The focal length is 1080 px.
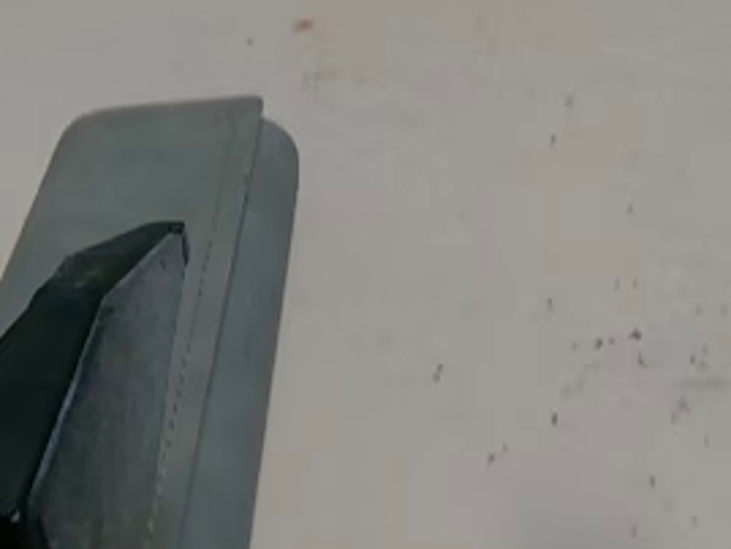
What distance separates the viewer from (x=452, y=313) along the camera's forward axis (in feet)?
0.752

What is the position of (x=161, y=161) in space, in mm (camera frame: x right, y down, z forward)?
(-44, -25, 232)

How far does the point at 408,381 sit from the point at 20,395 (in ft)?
0.449

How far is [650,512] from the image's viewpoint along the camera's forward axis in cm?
19.2

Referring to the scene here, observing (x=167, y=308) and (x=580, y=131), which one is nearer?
(x=167, y=308)

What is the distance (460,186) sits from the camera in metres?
0.258

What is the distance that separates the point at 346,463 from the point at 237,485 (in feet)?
0.069

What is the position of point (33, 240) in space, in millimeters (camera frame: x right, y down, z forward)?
(-68, -7, 221)

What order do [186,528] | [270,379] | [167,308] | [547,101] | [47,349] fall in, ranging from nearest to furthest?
[47,349], [167,308], [186,528], [270,379], [547,101]

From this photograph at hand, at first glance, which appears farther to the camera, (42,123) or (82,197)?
(42,123)

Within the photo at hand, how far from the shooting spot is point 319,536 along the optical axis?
0.196m

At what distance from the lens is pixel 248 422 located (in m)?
0.206

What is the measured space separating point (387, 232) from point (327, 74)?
0.068 m

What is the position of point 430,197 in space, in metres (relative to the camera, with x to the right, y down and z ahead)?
(0.016, -0.019, 0.257)

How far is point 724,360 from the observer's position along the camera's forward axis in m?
0.213

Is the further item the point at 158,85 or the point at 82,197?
the point at 158,85

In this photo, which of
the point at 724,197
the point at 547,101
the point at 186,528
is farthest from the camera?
the point at 547,101

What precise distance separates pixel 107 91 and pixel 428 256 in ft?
0.382

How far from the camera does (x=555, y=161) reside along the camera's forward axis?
26.1 cm

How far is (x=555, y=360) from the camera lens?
218 mm

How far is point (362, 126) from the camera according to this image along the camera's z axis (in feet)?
0.915

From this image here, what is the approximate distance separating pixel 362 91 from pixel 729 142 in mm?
97

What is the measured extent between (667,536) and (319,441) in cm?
6.6
